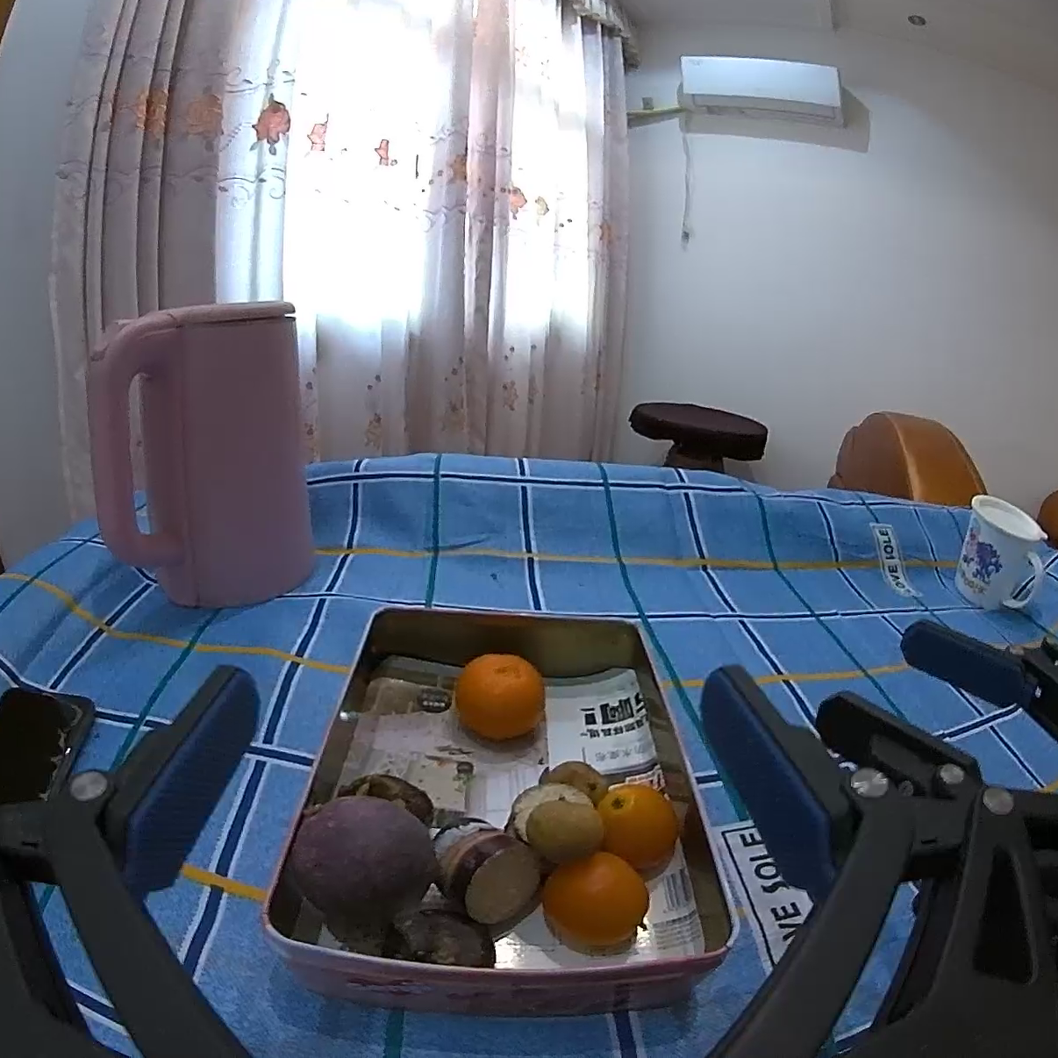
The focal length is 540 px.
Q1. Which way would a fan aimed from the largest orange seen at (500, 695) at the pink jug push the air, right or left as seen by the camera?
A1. Left

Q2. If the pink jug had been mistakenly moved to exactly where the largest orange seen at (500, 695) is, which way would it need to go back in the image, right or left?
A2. Left

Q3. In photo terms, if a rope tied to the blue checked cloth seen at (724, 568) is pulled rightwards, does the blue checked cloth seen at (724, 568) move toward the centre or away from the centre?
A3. Away from the centre

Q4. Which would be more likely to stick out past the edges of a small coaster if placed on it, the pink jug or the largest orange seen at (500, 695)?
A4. The pink jug

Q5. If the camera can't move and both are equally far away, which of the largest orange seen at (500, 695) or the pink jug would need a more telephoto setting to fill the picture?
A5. The largest orange

